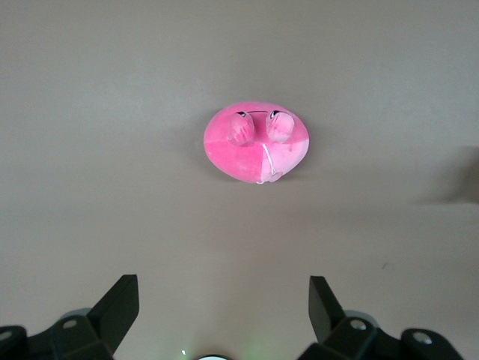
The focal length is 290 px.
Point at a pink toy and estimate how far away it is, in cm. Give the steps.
Position in the image: (257, 142)
Edges: (211, 119), (298, 162)
Apparent size = √((298 − 211)² + (162 − 119)²) = 97 px
Actual size ≈ 17.4 cm
Distance = focal length × actual size ÷ apparent size = 290 × 17.4 ÷ 97 = 52.0 cm
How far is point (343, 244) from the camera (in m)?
0.64
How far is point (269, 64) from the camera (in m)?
0.58
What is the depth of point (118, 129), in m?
0.62
